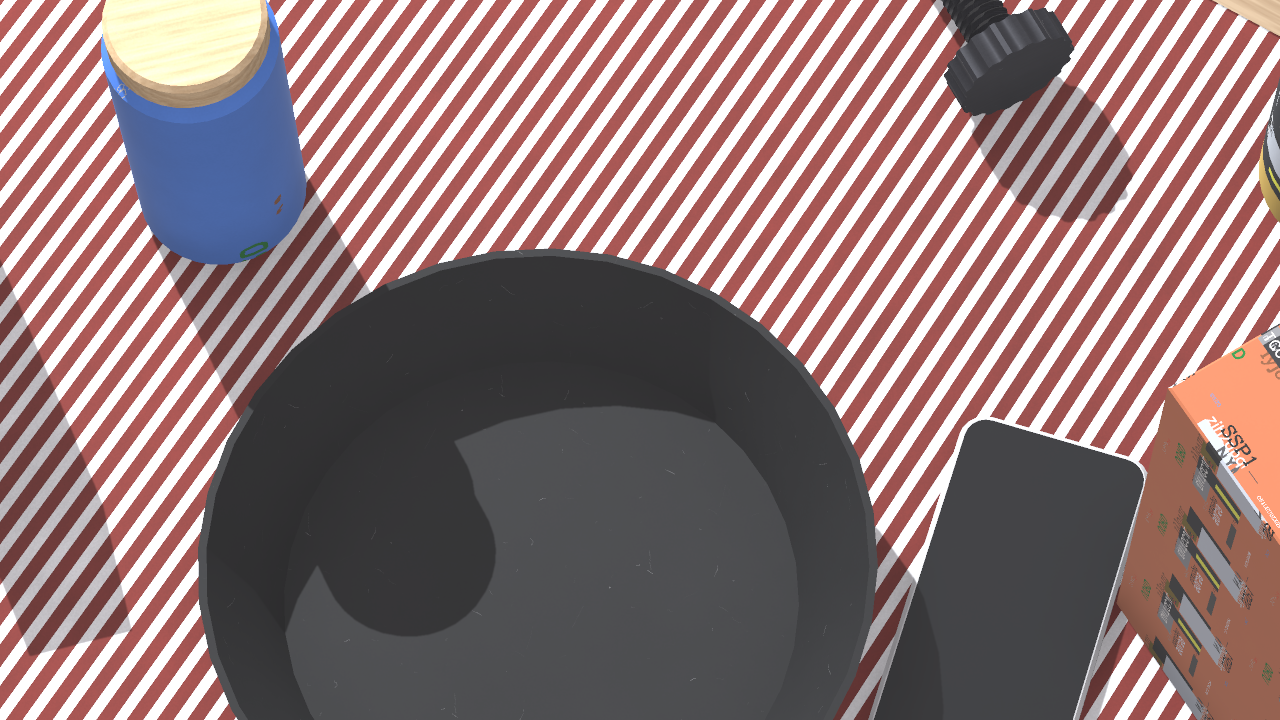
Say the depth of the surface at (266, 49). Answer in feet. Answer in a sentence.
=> The distance from the camera to the surface at (266, 49) is 5.2 ft.
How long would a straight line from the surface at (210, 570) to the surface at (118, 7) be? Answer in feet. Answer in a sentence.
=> Measured point to point, the surface at (210, 570) and the surface at (118, 7) are 0.7 ft apart.
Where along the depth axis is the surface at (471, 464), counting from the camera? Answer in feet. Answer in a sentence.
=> In this image, the depth of the surface at (471, 464) is roughly 5.4 ft.
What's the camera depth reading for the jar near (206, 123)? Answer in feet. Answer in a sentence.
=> From the lens, the jar near (206, 123) is about 5.2 ft away.
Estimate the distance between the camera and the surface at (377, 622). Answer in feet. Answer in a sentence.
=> The surface at (377, 622) is at a depth of 5.4 ft.
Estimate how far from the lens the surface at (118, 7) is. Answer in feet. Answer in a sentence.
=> The surface at (118, 7) has a depth from the camera of 5.2 ft.
